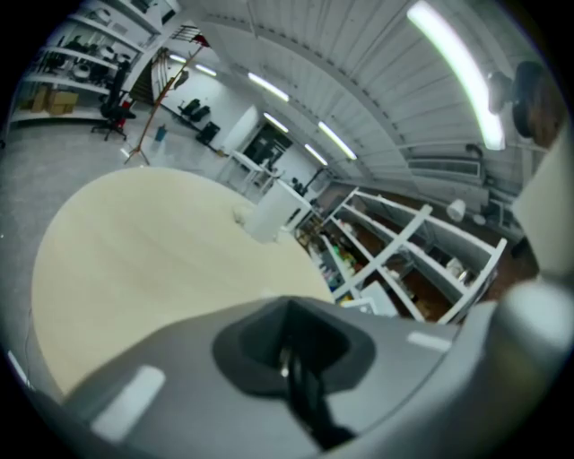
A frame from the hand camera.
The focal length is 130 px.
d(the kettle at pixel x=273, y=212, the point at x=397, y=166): 3.34 m
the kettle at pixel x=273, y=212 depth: 0.52 m
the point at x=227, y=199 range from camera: 0.65 m
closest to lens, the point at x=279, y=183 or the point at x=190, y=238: the point at x=190, y=238
